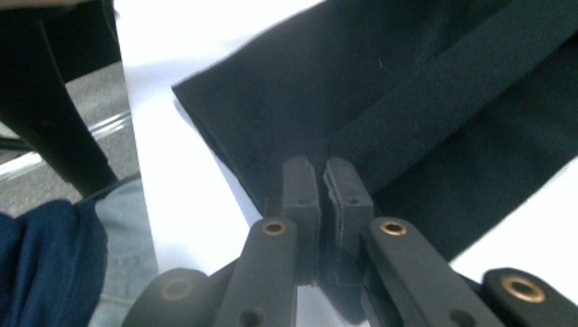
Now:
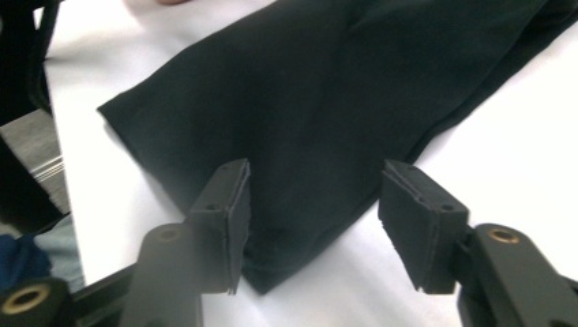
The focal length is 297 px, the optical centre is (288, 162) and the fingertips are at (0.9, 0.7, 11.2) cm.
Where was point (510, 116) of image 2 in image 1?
out of view
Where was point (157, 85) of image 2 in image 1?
[234, 70]
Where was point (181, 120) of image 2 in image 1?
[259, 106]
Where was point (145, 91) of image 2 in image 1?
[222, 76]
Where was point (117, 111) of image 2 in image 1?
[195, 92]
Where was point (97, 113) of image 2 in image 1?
[172, 91]
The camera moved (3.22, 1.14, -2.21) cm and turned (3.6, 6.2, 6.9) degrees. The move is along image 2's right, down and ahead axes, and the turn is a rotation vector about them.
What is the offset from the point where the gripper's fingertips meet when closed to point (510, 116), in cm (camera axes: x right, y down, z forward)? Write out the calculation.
Same point in image 1: out of view, so can't triangulate
Estimated depth ≈ 18.2 cm
Right of the camera ≈ 13.8 cm
Down from the camera ≈ -2.9 cm
Offset = (right, down, depth) - fingertips = (13.8, -2.9, 18.2) - (0.9, 0.7, 11.2) = (12.9, -3.6, 7.0) cm
Would the fingertips close on that exact spot? no
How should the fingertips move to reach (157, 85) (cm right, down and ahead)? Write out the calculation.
Same point in image 1: (234, 70)
Lens distortion: small
Without the rotation = (234, 70) rotated by (-3.6, -6.2, -6.9) degrees = (191, 97)
Shift in x = 191 - 157 = 34 px
Pixels from centre = 191 - 288 = -97 px
Depth = (focal length · move right - pixels from centre · move ahead) / shift = (297 · 3.22 - (-97) · (-2.21)) / 34 = (956.34 - 214.37) / 34 = 741.97 / 34 = 21.8 cm
Right of the camera = (x - centre x) · depth / focal length = (157 - 288) · 21.8 / 297 = -9.6 cm
Down from the camera = (y - centre y) · depth / focal length = (85 - 162) · 21.8 / 297 = -5.7 cm
Offset = (right, down, depth) - fingertips = (-9.6, -5.7, 21.8) - (0.9, 0.7, 11.2) = (-10.5, -6.4, 10.6) cm
Would the fingertips close on that exact spot? no
